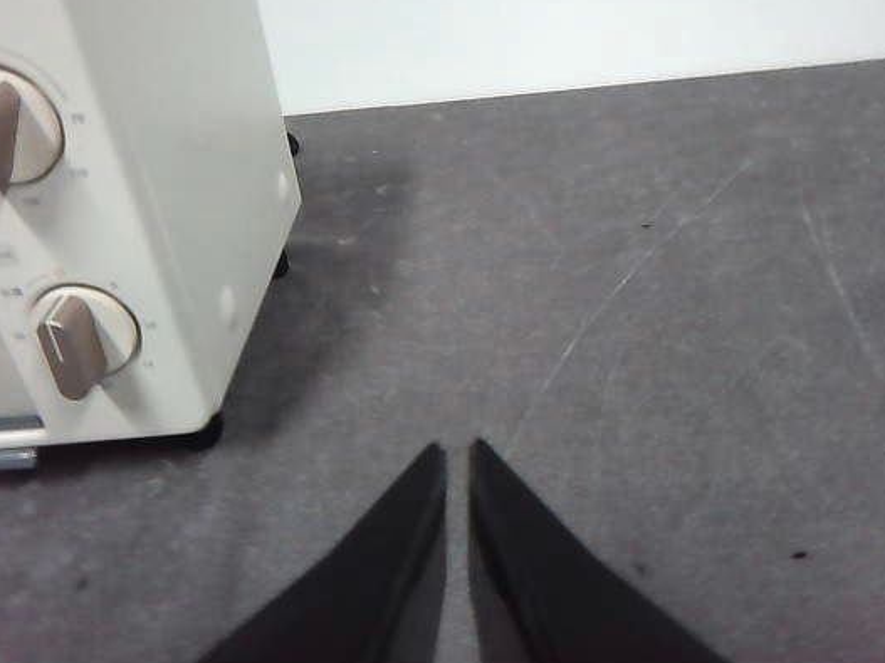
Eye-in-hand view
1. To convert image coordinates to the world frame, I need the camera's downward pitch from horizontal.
~34°.
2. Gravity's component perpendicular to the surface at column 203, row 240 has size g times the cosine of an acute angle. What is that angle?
~89°.
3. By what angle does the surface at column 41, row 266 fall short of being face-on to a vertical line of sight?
~90°.
